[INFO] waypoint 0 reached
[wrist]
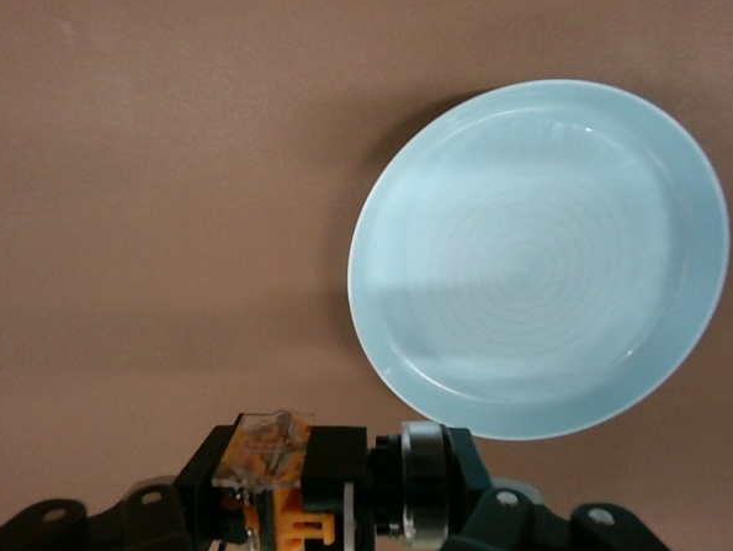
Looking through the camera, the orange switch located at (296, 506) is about 12 cm away.
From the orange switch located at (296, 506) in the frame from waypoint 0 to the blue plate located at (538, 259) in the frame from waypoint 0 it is 18 cm.
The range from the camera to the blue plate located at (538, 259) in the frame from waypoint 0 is 24 cm.
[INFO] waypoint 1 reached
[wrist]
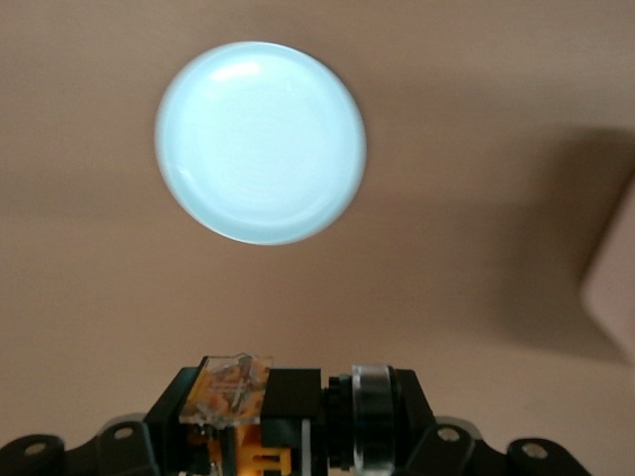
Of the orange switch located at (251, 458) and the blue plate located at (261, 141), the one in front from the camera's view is the orange switch.
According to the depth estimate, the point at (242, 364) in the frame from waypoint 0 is 27 cm from the camera.
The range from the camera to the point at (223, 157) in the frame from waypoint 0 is 23 cm.
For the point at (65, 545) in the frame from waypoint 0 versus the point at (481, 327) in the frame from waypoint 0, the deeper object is the point at (481, 327) in the frame from waypoint 0.
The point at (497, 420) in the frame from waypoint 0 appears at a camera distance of 26 cm.
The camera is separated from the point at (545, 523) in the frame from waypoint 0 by 11 cm.
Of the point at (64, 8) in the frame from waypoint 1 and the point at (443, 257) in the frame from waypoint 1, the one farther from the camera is the point at (443, 257) in the frame from waypoint 1.
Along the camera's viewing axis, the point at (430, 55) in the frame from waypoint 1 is 39 cm out.
